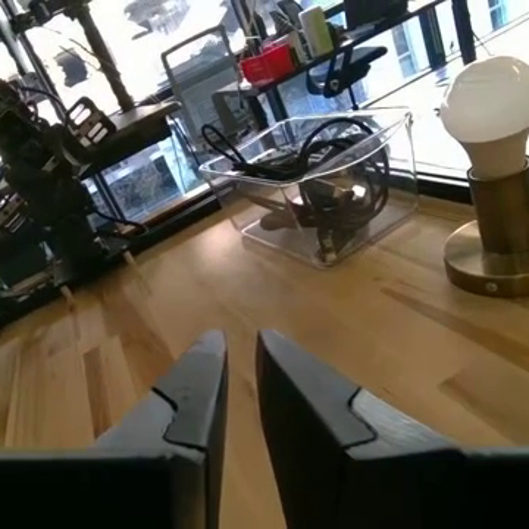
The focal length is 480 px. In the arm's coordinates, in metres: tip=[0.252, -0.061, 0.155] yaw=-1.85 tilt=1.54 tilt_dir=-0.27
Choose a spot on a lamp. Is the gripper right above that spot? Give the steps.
Lamp: at (517, 252)
Where the gripper would land: below the picture
Error right in the picture ≈ 0.171 m
Error up in the picture ≈ 0.224 m
Picture right, in the arm's axes = (cos(yaw), sin(yaw)) = (cos(-1.85), sin(-1.85)) = (-0.276, -0.961)
Picture up, in the arm's axes = (-sin(yaw), cos(yaw)) = (0.961, -0.276)
Move = error right × picture right + error up × picture up = 0.171 × (-0.276, -0.961) + 0.224 × (0.961, -0.276) = (0.168, -0.226) m
New position = tip + move = (0.252, -0.061) + (0.168, -0.226) = (0.420, -0.287) m
Length of the move = √(0.168² + (-0.226)²) = 0.282 m
Lined up (within 0.02 m)? 0.282 ≥ 0.02, so no
